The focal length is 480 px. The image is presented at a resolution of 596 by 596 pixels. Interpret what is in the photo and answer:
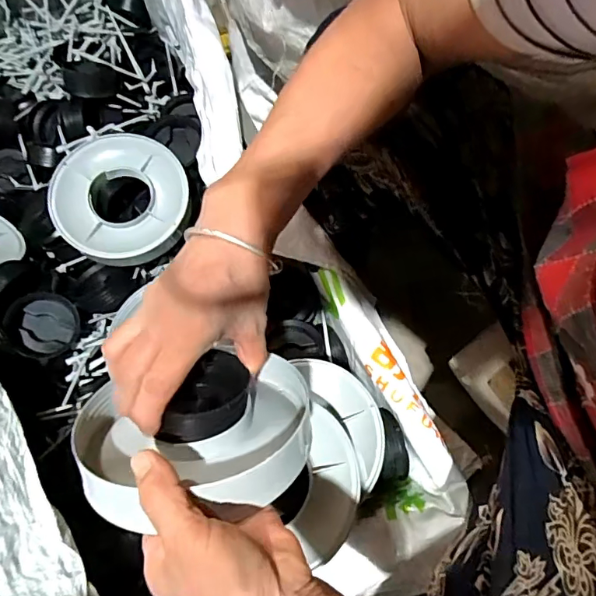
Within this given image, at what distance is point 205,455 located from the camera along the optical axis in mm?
305

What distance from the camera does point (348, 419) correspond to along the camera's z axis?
0.481 meters

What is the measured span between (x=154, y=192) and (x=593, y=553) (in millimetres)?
535

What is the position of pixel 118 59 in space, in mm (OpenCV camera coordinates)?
(-278, -370, 738)

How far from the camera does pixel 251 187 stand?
0.988 ft

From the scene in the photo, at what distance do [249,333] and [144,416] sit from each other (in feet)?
0.262

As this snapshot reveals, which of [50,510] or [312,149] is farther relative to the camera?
[50,510]

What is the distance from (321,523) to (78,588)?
0.200 metres

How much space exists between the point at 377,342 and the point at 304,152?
261 millimetres

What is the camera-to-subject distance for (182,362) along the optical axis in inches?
11.05

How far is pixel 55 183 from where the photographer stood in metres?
0.562

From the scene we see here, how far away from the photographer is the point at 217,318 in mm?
283

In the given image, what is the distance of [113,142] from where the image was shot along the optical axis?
579 mm

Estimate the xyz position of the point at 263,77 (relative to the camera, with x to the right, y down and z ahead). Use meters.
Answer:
(-0.053, -0.339, 0.728)

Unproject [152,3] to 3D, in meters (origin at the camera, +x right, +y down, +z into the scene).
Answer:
(-0.235, -0.476, 0.768)

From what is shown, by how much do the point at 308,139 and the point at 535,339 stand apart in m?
0.221

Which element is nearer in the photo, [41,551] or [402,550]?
[41,551]

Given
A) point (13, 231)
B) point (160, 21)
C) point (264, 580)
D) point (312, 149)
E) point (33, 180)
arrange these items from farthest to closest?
1. point (160, 21)
2. point (33, 180)
3. point (13, 231)
4. point (312, 149)
5. point (264, 580)

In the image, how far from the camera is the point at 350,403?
0.482 m

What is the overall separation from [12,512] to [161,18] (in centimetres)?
73.6

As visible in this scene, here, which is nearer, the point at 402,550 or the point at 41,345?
the point at 402,550

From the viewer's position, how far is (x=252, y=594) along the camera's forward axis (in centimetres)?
22.6

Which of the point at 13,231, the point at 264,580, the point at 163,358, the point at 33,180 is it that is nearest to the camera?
the point at 264,580
